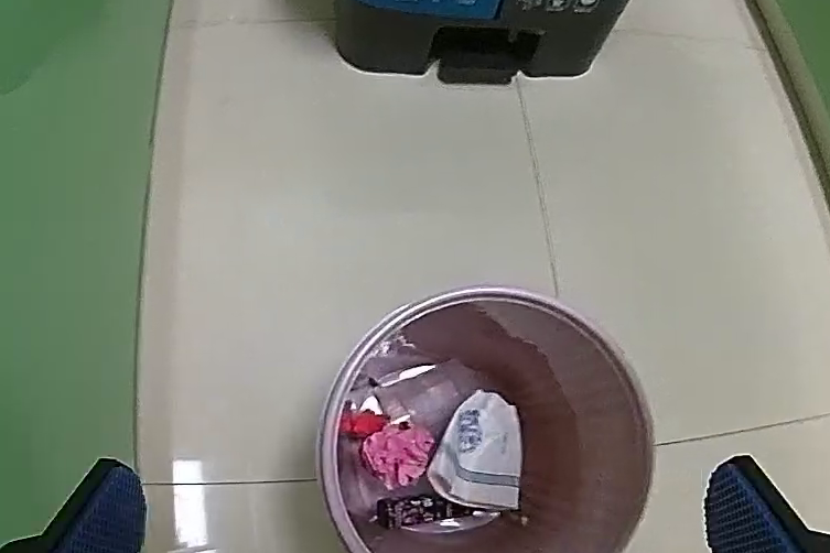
How far is it from the bin seen at (612, 505) over to the white packet seen at (481, 442)? No need to be exact. Write numbers in words.

fourteen centimetres

Jaw opening for the white packet seen at (481, 442)? No need to be exact. Write numbers in words.

seven centimetres

